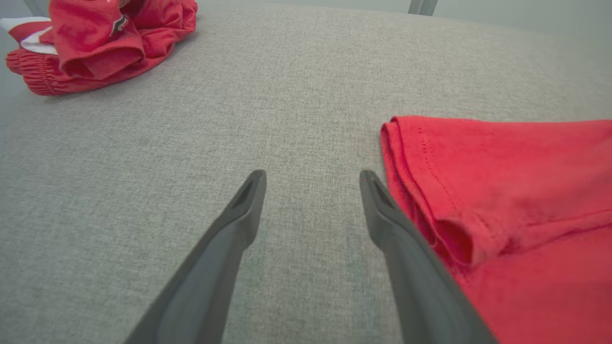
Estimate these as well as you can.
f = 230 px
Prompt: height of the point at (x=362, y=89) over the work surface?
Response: Around 0 millimetres.

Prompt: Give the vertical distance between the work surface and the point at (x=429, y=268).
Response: Around 56 millimetres.

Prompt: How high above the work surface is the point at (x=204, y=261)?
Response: Around 55 millimetres.

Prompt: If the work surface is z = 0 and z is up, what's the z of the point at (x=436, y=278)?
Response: Around 57 millimetres.

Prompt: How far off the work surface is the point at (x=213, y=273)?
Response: Around 54 millimetres.

